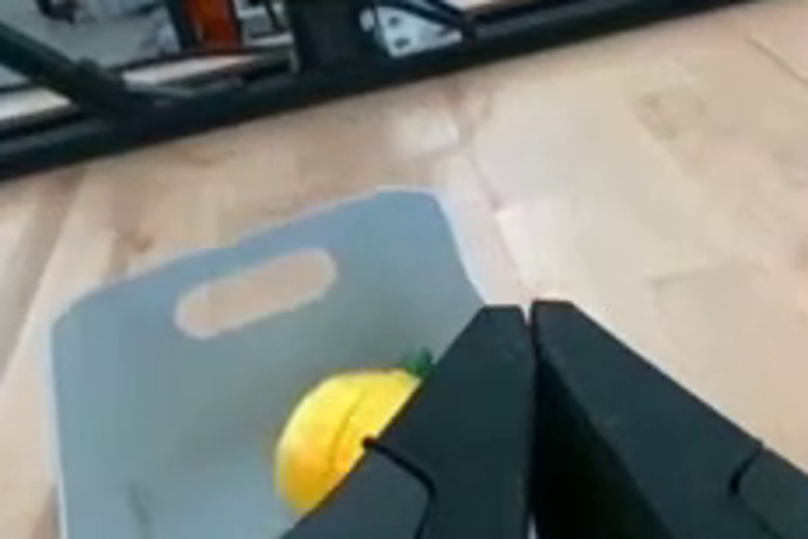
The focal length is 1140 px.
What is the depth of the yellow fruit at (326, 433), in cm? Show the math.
True span ~ 5.0 cm
Edge pixels: (280, 490), (378, 372)
Span in pixels = sqrt((378 - 280)**2 + (490 - 372)**2) = 153 px
Distance from the camera = focal length * true span / span in pixels = 1140 * 5.0 / 153 = 37.3 cm
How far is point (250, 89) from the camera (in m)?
0.729
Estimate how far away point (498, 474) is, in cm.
7.0
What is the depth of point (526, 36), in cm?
73.2
